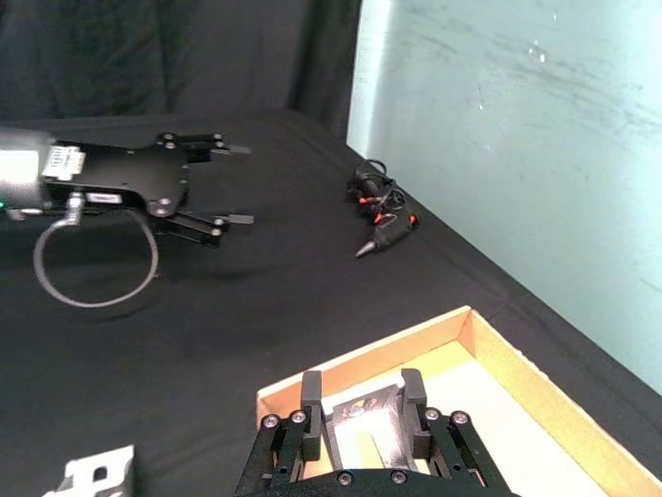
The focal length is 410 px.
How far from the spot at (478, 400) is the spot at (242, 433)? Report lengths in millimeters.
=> about 187 millimeters
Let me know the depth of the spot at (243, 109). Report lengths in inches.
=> about 30.6 inches
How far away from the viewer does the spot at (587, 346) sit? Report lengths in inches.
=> about 15.6 inches
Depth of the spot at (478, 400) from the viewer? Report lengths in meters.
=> about 0.329 meters
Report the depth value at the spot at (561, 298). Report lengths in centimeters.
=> about 71.7 centimeters
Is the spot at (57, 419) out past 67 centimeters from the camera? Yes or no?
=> no
